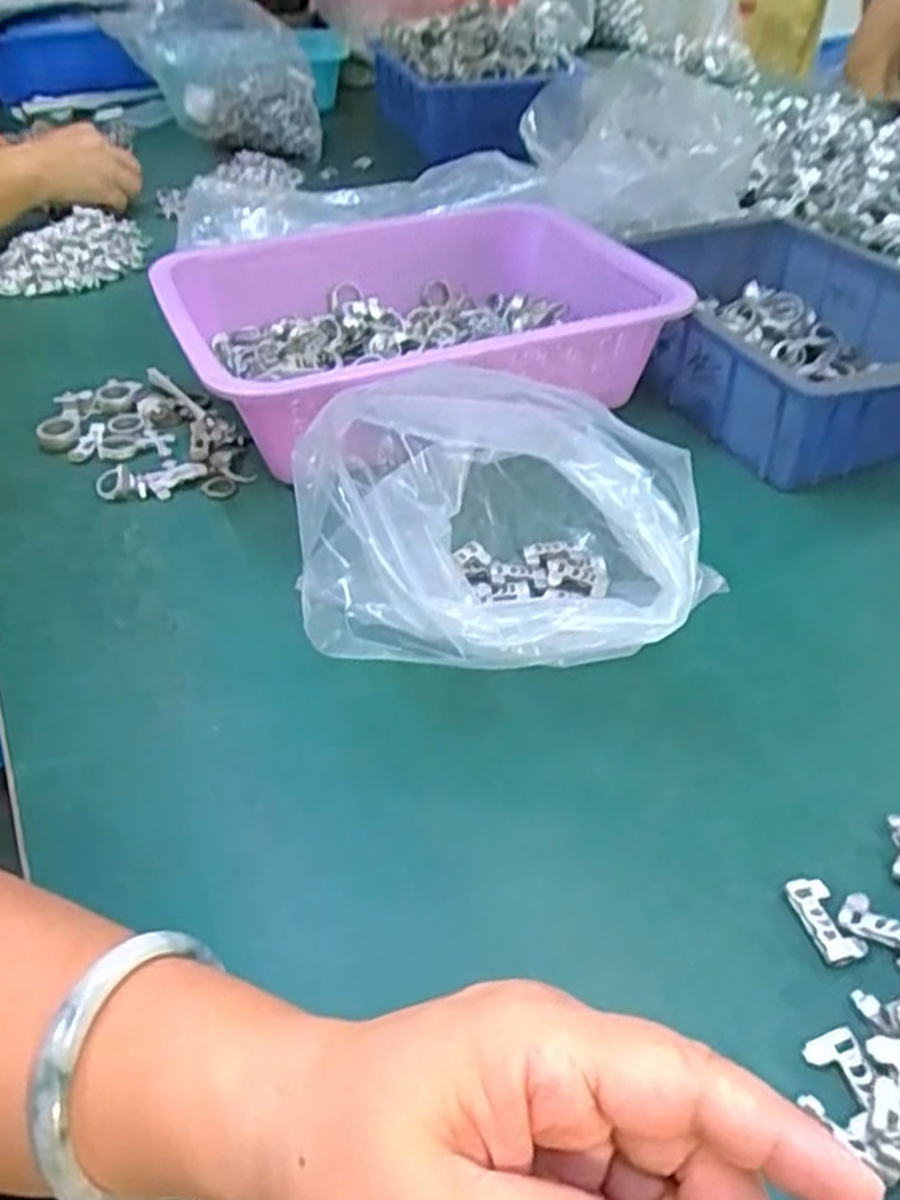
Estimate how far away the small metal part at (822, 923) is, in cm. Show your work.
Endpoints: (795, 879), (851, 963)
Actual size: about 3.5 cm
Size in the image = sqrt((851 - 795)^2 + (963 - 879)^2) = 101 px
Focal length: about 870 px
Depth = focal length * actual size / size in the image = 870 * 3.5 / 101 = 30.1 cm
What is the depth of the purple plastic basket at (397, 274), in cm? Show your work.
Endpoints: (194, 373), (694, 291)
Actual size: about 33.8 cm
Size in the image = sqrt((694 - 194)^2 + (373 - 291)^2) = 507 px
Depth = focal length * actual size / size in the image = 870 * 33.8 / 507 = 58.0 cm
